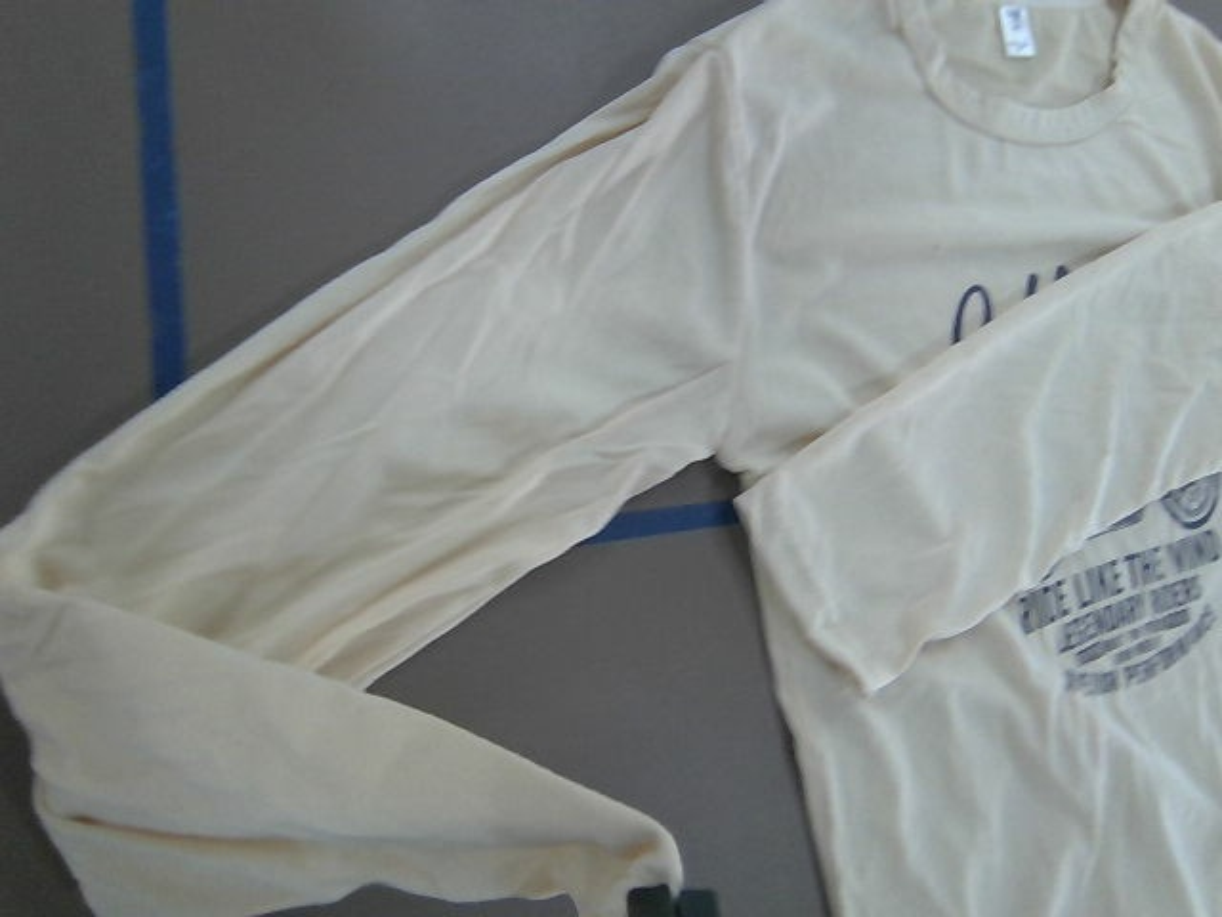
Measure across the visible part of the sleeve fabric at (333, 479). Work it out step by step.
Physical size ≈ 20.0 cm
Endpoints: (51, 481), (664, 478)
Apparent size = √((664 - 51)² + (481 - 478)²) = 613 px
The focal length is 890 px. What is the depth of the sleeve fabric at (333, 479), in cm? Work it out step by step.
Distance = focal length × physical size / apparent size = 890 × 20.0 / 613 = 29.0 cm
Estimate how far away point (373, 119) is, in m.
0.31
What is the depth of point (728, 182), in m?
0.36
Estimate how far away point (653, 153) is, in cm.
35.2
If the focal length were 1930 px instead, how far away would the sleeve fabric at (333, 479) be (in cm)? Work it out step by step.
Distance = focal length × physical size / apparent size = 1930 × 20.0 / 613 = 63.0 cm
